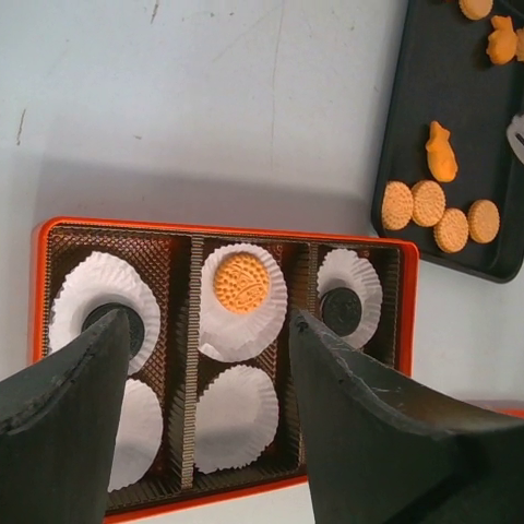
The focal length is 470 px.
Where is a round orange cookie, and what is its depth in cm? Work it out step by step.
Location: (240, 277)
Opposite edges: (221, 303), (261, 263)
Span in pixels = sqrt((261 - 221)**2 + (303 - 263)**2) = 57 px
Real span ~ 4.8 cm
Distance from the camera = focal length * real span / span in pixels = 470 * 4.8 / 57 = 39.6 cm
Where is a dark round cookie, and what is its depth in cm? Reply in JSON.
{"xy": [341, 305], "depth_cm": 43.2}
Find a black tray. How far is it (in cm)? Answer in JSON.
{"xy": [463, 92], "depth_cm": 52.0}
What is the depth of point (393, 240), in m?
0.405
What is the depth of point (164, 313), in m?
0.363
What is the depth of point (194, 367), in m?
0.339
